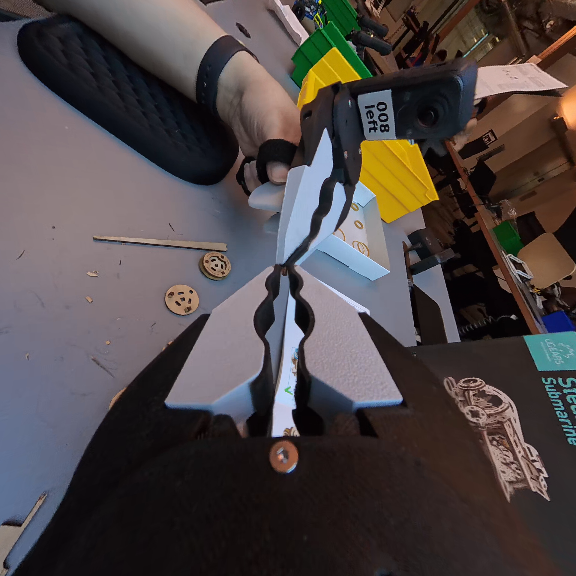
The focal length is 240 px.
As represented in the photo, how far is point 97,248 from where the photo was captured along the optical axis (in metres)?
0.17

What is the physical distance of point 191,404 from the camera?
0.210 ft

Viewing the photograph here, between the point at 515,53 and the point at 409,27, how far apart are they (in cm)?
218.7

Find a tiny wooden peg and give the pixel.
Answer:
(284, 270)

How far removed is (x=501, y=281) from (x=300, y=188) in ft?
7.00

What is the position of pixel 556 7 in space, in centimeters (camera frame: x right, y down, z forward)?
(439.2, -458.8, 395.5)

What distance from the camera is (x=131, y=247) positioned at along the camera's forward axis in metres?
0.19

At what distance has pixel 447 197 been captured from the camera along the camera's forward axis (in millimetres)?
4600

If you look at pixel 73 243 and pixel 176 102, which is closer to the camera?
pixel 73 243

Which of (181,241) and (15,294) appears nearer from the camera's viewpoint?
(15,294)

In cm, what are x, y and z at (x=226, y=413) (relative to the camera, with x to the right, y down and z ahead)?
(-1.7, 3.4, 6.5)

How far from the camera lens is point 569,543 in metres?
0.17

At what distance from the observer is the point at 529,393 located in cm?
23.5

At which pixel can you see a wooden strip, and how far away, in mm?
(160, 243), 202 mm

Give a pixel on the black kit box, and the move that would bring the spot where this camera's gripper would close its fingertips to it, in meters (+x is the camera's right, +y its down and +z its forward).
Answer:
[498,421], offset (0.207, 0.143, 0.083)

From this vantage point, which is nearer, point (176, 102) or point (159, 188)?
point (159, 188)

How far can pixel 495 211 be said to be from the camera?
2.16 meters

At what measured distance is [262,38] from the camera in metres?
0.55

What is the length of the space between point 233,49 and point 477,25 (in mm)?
7753

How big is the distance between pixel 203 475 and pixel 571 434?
31.3cm
